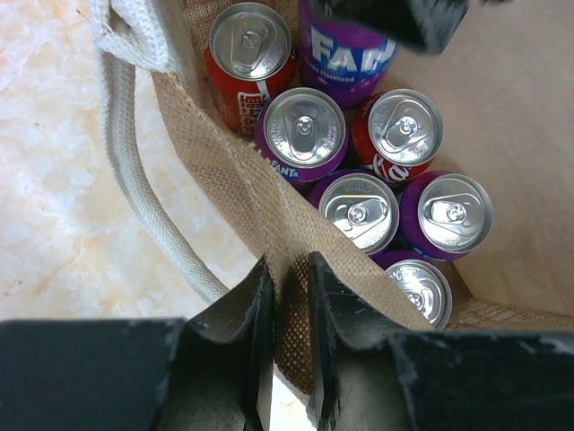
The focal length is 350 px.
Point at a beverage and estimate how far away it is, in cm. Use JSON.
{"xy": [360, 204], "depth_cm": 22.7}
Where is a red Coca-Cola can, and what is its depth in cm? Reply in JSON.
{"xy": [249, 51], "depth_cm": 22.8}
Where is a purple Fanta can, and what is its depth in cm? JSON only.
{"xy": [345, 57], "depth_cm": 19.8}
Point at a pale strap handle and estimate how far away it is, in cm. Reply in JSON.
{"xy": [154, 53], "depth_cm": 11.7}
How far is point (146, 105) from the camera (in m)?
0.33
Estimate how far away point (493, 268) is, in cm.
29.8
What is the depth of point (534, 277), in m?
0.26
